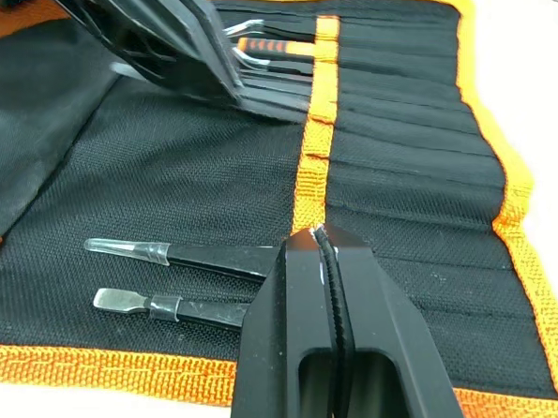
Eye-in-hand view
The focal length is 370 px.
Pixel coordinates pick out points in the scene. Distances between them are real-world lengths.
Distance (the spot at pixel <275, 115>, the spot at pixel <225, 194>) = 0.04 m.
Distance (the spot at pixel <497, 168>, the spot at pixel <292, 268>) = 0.10 m.
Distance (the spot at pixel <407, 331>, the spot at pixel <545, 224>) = 0.09 m.
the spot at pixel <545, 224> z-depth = 0.12 m.
